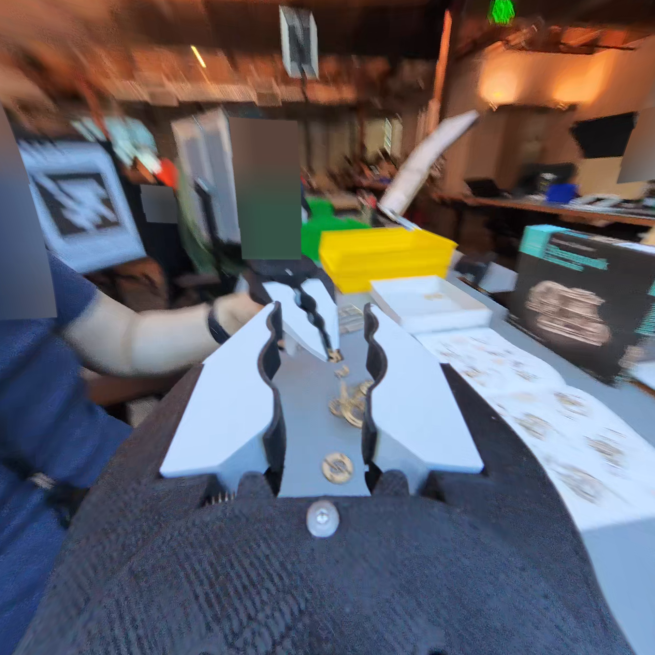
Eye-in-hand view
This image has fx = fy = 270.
[INFO] distance from the dark printed box @ column 584, row 301 to the spot at column 169, row 255: 55.8 inches
[INFO] the dark printed box @ column 584, row 301 observed depth: 14.6 inches
[INFO] the shallow white tray @ column 428, row 305 z-depth: 23.4 inches
[INFO] farthest of the spot at column 431, row 112 and the spot at column 29, row 472: The spot at column 431, row 112
